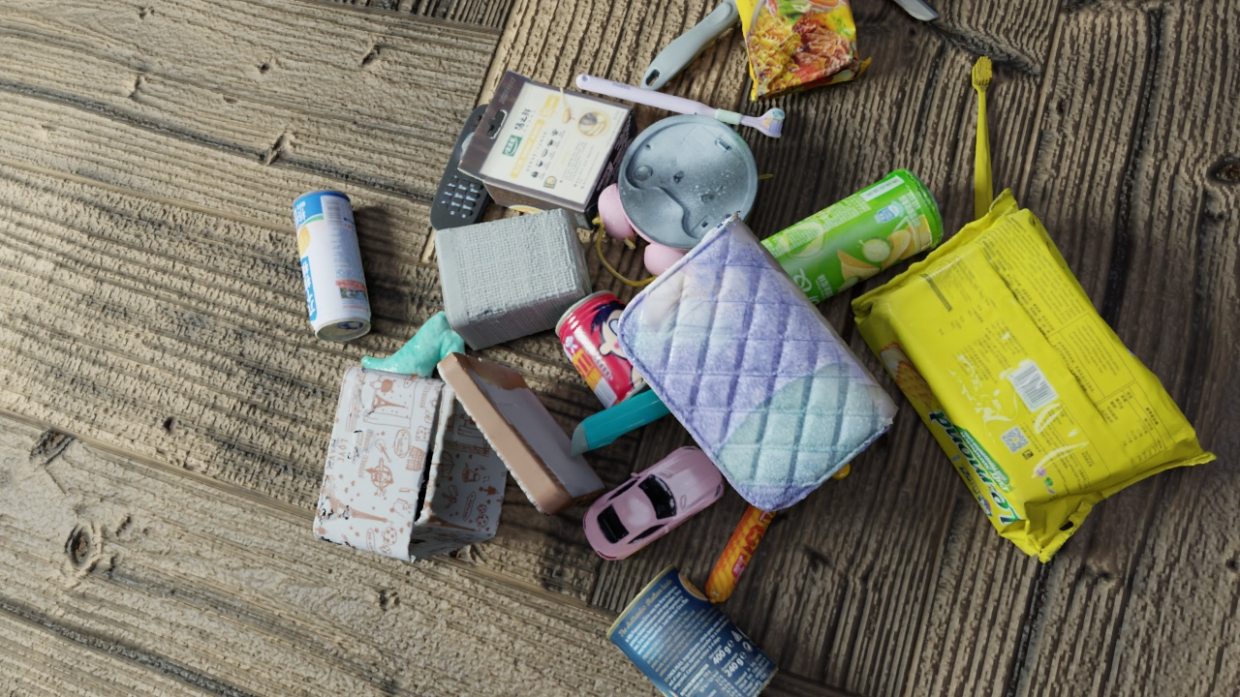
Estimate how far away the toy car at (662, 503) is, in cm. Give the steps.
Endpoints: (590, 544), (713, 463)
Actual size ≈ 12.0 cm
Size in pixels = √((713 − 590)² + (544 − 463)²) = 147 px
Focal length ≈ 890 px
Distance from the camera = focal length × actual size ÷ size in pixels = 890 × 12.0 ÷ 147 = 72.7 cm
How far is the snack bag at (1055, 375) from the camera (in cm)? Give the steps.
Endpoints: (932, 250), (1109, 496)
Actual size ≈ 22.9 cm
Size in pixels = √((1109 − 932)² + (496 − 250)²) = 303 px
Distance from the camera = focal length × actual size ÷ size in pixels = 890 × 22.9 ÷ 303 = 67.3 cm
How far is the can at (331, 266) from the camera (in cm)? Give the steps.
Endpoints: (319, 191), (344, 341)
Actual size ≈ 14.1 cm
Size in pixels = √((344 − 319)² + (341 − 191)²) = 152 px
Distance from the camera = focal length × actual size ÷ size in pixels = 890 × 14.1 ÷ 152 = 82.6 cm
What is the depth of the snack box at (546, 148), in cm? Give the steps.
Endpoints: (475, 129), (618, 171)
Actual size ≈ 13.5 cm
Size in pixels = √((618 − 475)² + (171 − 129)²) = 149 px
Distance from the camera = focal length × actual size ÷ size in pixels = 890 × 13.5 ÷ 149 = 80.6 cm
